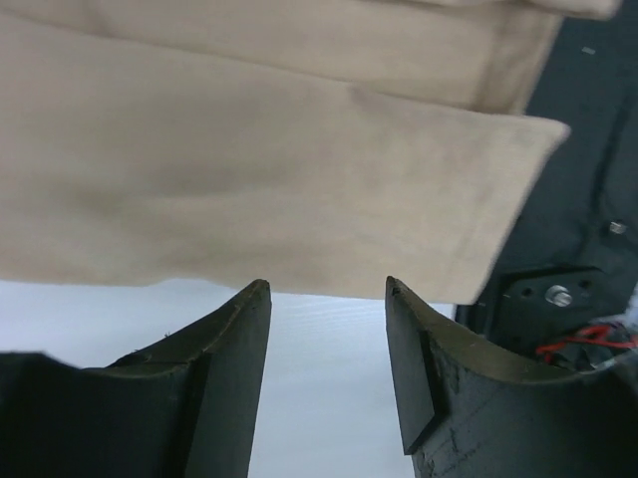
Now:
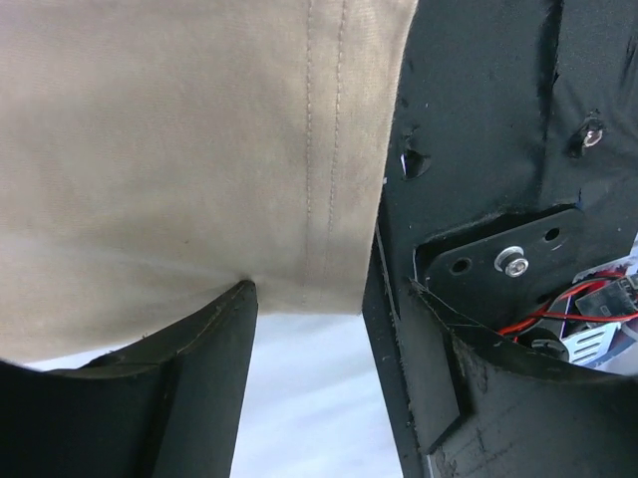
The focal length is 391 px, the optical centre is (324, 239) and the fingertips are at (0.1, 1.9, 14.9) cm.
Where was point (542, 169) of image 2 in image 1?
[585, 242]
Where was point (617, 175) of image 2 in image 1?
[626, 256]
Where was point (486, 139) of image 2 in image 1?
[557, 216]
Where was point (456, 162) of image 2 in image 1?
[537, 226]
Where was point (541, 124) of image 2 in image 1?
[589, 215]
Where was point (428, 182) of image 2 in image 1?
[518, 234]
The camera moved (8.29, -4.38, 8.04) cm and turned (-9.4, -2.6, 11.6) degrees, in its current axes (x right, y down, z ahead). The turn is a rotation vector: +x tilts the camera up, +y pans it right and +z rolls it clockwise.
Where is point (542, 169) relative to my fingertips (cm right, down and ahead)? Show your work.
Same point in image 1: (585, 242)
Lens distortion: too large to triangulate
Depth ≈ 14.4 cm
Right of the camera ≈ 8.2 cm
Down from the camera ≈ -2.6 cm
From the fingertips = (right, down, depth) - fingertips = (8.2, -2.6, 14.4) - (0.1, 1.9, 14.9) = (8.1, -4.5, -0.5) cm
Between the fingers? no
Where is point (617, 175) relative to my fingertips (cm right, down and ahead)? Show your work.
Same point in image 1: (626, 256)
Lens distortion: small
With the camera's turn undone = (626, 256) rotated by (9.4, 2.6, -11.6) degrees = (652, 125)
Disparity in y = 125 - 175 = -50 px
Pixels from centre = 125 - 239 = -114 px
Depth = (focal length * move down - pixels from centre * move ahead) / disparity = (391 * (-4.38) - (-114) * 8.04) / (-50) = (-1712.58 - (-916.56)) / (-50) = -796.02 / (-50) = 15.9 cm
Right of the camera ≈ 12.1 cm
Down from the camera ≈ -2.6 cm
From the fingertips = (right, down, depth) - fingertips = (12.1, -2.6, 15.9) - (0.1, 1.9, 14.9) = (12.0, -4.5, 1.0) cm
Between the fingers? no
